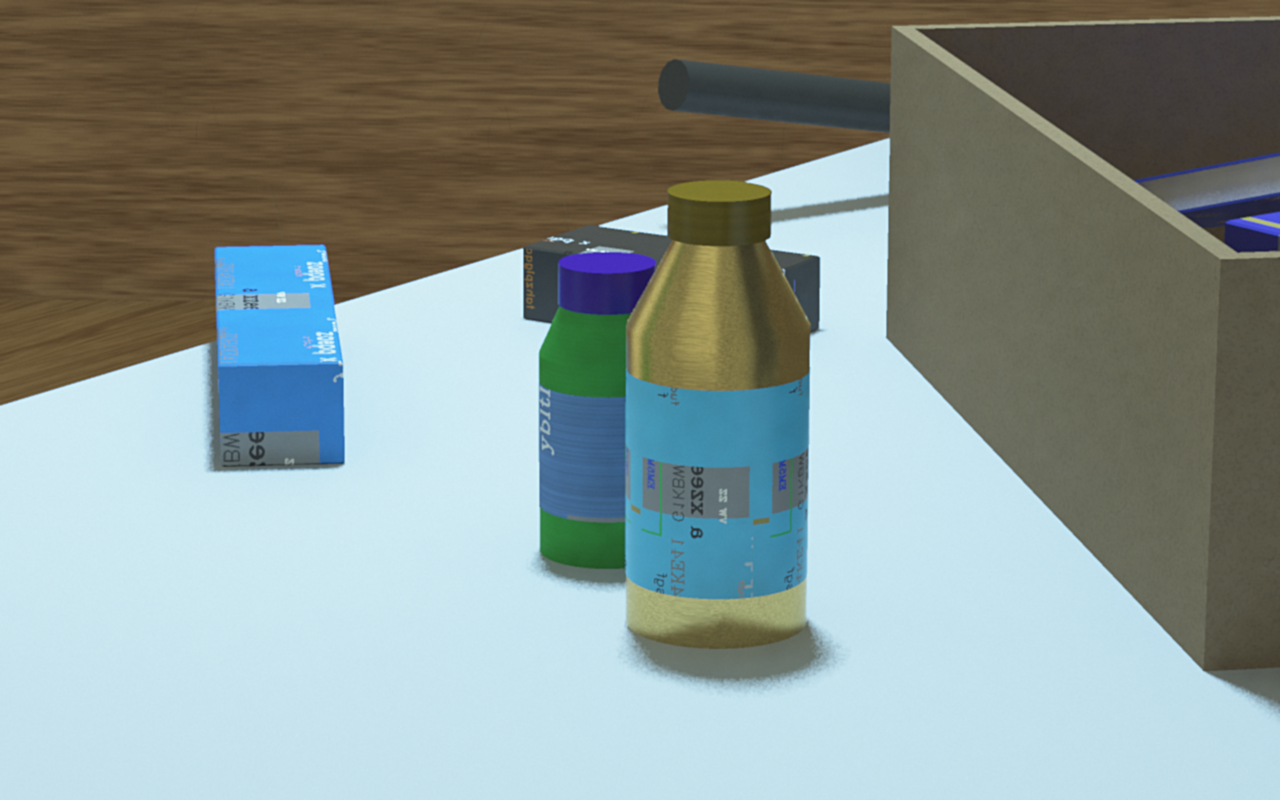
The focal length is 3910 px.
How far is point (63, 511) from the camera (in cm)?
126.4
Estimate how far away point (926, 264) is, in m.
1.423
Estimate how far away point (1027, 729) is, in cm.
106.4
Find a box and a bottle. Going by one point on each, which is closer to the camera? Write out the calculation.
Box: at (278, 358), depth ≈ 131.3 cm
Bottle: at (717, 431), depth ≈ 111.3 cm
Comparison: 111.3 < 131.3
Closer: bottle
